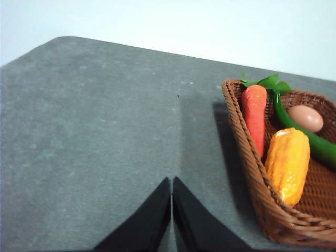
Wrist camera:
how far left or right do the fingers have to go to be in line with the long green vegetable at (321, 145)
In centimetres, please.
20.8 centimetres right
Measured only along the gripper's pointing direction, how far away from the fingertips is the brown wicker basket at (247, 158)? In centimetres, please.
approx. 11.5 centimetres
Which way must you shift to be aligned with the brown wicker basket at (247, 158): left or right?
right
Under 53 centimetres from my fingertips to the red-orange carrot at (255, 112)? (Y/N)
Y
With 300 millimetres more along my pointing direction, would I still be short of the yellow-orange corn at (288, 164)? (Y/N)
N
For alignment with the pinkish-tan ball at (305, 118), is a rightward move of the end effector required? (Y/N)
Y
